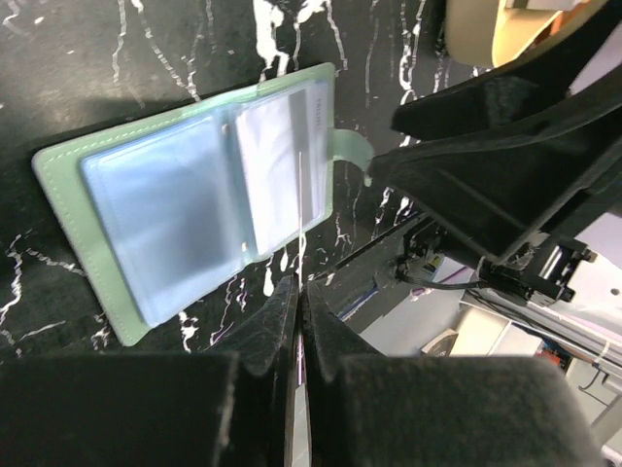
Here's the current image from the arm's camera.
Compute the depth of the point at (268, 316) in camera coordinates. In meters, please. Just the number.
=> 0.101
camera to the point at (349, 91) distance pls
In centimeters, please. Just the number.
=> 24.2
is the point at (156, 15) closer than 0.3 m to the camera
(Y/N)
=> Y
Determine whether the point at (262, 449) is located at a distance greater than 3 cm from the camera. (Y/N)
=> Y
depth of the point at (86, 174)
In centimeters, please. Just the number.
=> 14.0
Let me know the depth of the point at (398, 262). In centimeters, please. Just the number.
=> 43.0
